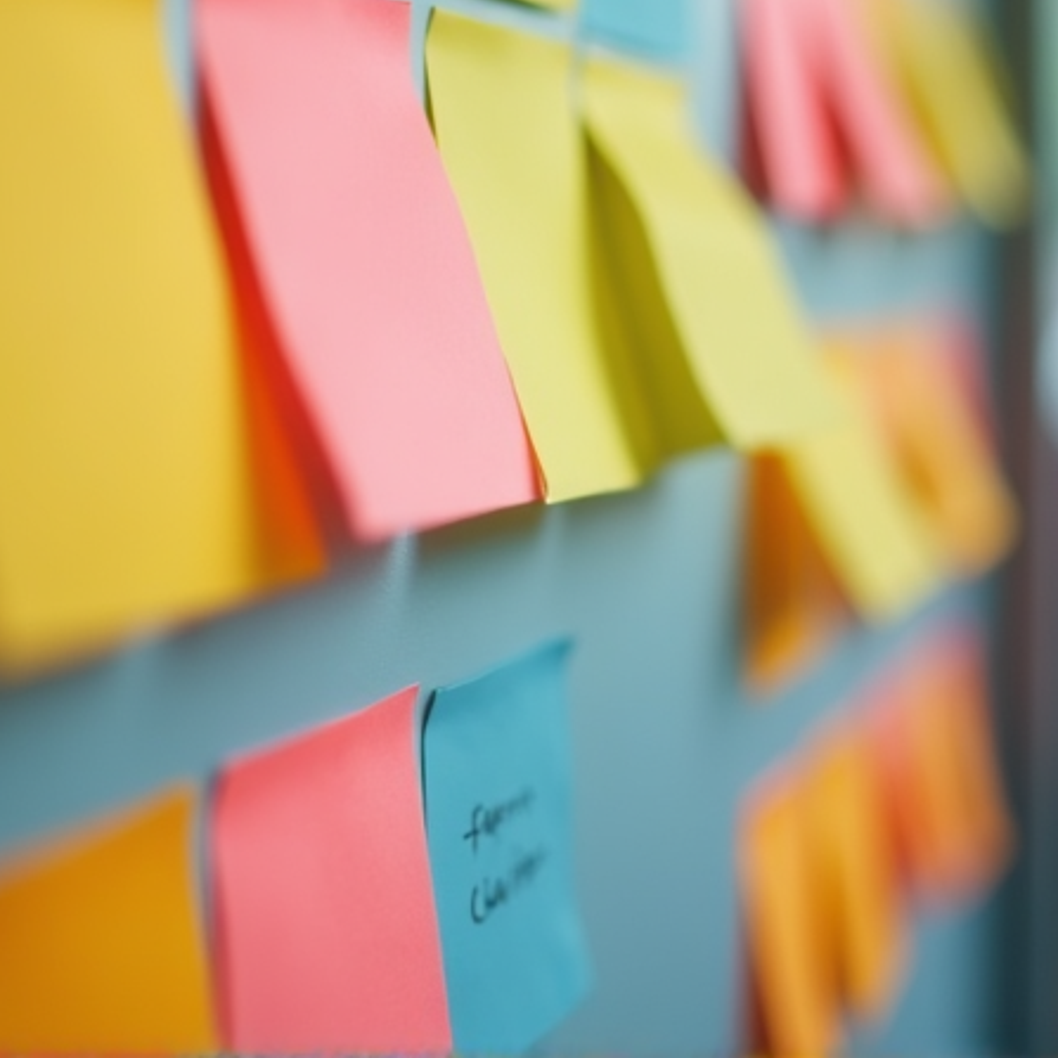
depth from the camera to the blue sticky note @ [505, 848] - 41.8 cm
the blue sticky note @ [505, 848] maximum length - 6.7 cm
